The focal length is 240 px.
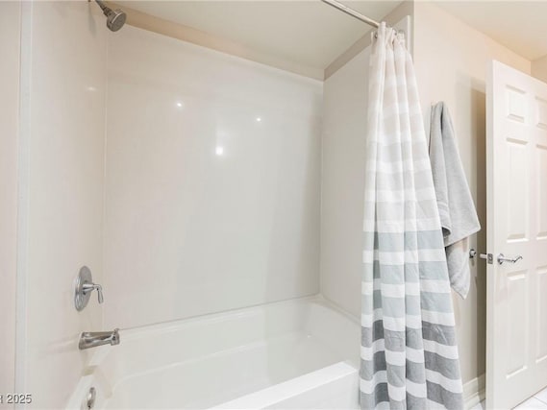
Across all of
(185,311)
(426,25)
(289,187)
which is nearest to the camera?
(426,25)

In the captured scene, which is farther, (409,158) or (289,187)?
(289,187)

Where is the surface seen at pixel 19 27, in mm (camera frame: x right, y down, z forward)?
(-636, -447, 639)

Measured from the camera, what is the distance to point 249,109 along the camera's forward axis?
1.66 m

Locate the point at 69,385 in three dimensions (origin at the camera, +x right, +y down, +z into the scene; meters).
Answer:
(-0.74, 0.66, 0.92)

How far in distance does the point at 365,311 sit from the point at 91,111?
1487 mm

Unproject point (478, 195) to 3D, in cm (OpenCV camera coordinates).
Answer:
(125, -6, 141)

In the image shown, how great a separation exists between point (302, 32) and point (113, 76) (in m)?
1.13

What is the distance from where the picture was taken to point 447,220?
109cm

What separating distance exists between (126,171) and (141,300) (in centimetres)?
74

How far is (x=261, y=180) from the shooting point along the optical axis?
5.58ft

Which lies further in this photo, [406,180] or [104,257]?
[104,257]

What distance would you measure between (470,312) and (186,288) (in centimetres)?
171

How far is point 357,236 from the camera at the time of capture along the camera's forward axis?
4.93 ft

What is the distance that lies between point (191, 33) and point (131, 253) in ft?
4.57

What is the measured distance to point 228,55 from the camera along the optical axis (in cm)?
161

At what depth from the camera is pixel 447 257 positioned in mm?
1147

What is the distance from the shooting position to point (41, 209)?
0.72m

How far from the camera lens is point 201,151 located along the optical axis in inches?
60.7

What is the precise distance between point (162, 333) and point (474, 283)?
1.87 m

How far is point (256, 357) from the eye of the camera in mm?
1570

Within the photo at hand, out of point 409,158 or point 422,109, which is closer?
point 409,158

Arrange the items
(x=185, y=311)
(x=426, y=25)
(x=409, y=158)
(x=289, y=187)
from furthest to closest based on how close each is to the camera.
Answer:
(x=289, y=187), (x=185, y=311), (x=426, y=25), (x=409, y=158)
